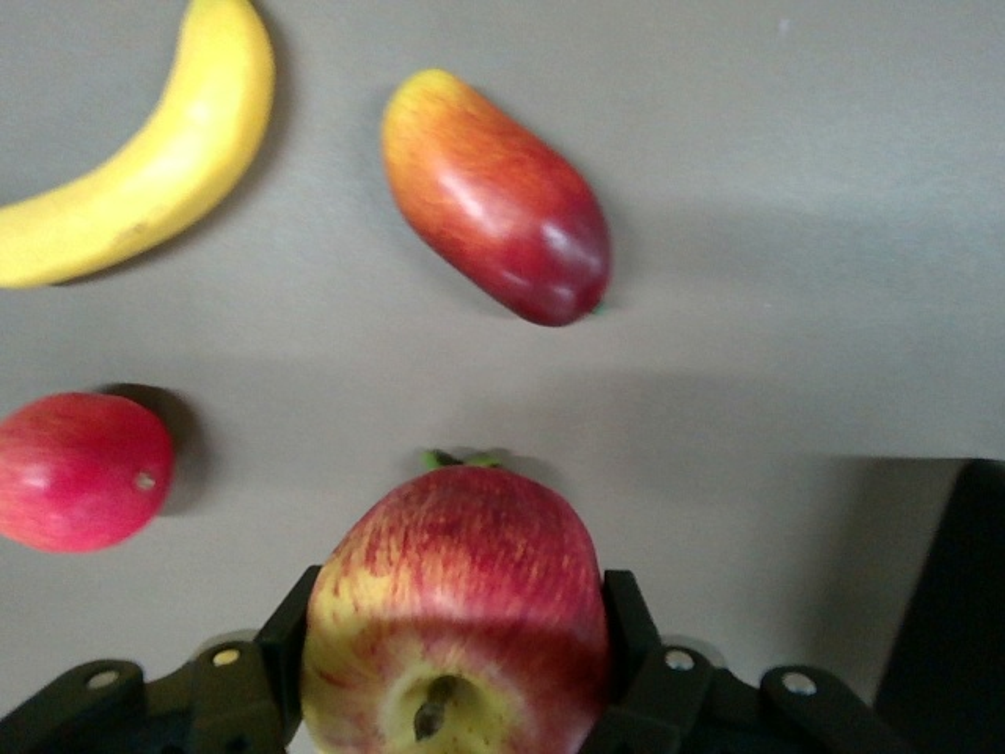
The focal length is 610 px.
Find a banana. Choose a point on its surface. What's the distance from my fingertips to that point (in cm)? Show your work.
Where the fingertips would meet: pixel (469, 613), depth ≈ 16.4 cm
Banana: pixel (217, 134), depth ≈ 25.6 cm
Forward = object depth − fingertip depth = 25.6 − 16.4 = 9.2 cm
Right of the fingertips ≈ -11.3 cm
Down from the fingertips ≈ -16.8 cm
Distance = √(forward² + right² + down²) = √(9.2² + (-11.3)² + (-16.8)²) = 22.2 cm
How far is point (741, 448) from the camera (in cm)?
32.1
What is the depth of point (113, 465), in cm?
27.3
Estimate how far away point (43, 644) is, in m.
0.37
